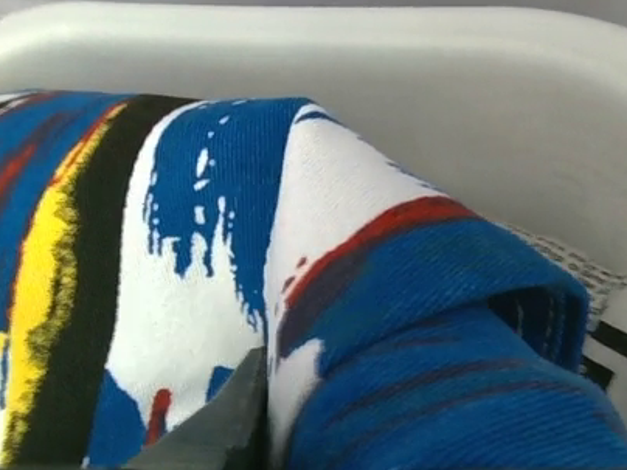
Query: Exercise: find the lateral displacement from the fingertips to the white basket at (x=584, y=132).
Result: 6.0 cm to the right
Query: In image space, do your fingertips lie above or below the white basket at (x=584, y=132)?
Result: below
